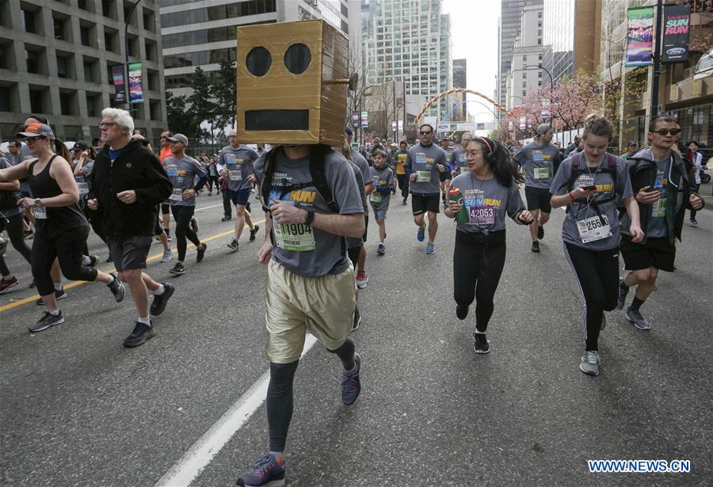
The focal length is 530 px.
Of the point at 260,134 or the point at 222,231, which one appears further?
the point at 222,231

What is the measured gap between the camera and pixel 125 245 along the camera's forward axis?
4625 millimetres

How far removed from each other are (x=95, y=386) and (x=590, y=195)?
3.93m

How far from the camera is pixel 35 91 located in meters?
44.3

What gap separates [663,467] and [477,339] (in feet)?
5.84

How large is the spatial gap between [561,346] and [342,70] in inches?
120

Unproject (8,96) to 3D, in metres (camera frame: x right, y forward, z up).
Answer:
(-27.64, 41.75, 11.70)

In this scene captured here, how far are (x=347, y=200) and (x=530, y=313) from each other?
3383 millimetres

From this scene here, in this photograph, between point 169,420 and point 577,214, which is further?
point 577,214

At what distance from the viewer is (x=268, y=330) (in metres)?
2.80

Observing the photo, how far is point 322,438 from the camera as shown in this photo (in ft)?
10.0

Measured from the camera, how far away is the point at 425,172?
8.68m

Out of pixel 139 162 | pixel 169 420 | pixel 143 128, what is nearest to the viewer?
pixel 169 420

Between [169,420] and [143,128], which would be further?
[143,128]

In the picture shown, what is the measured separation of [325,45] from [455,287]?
2533 mm

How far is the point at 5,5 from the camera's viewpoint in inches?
1565

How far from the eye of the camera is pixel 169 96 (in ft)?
198

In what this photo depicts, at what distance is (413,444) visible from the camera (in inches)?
117

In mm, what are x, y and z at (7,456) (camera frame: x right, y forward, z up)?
(-1948, 2936, -1189)

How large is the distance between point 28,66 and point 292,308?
5106 cm

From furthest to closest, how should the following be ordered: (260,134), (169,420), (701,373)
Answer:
(701,373) → (169,420) → (260,134)

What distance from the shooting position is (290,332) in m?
2.77

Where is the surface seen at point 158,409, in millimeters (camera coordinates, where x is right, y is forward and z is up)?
(-1292, 3424, -1083)
